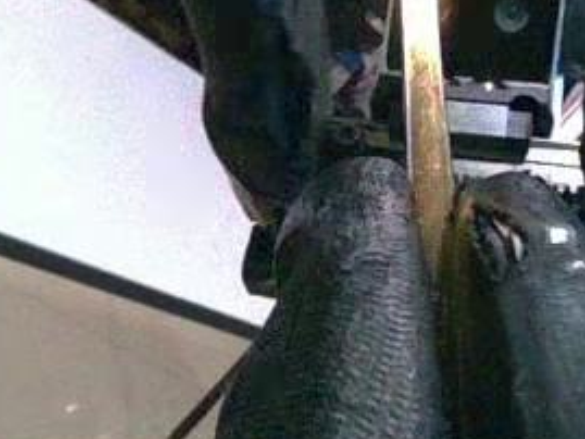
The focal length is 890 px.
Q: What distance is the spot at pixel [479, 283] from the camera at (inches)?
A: From where the picture was taken, the spot at pixel [479, 283] is about 2.9 in away.
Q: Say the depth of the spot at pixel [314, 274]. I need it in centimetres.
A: The spot at pixel [314, 274] is at a depth of 7.3 cm.
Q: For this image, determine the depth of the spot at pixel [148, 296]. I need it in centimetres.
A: The camera is separated from the spot at pixel [148, 296] by 61.3 cm.
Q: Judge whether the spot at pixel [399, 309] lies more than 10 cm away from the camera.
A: No.
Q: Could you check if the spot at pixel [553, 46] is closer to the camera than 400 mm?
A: Yes.
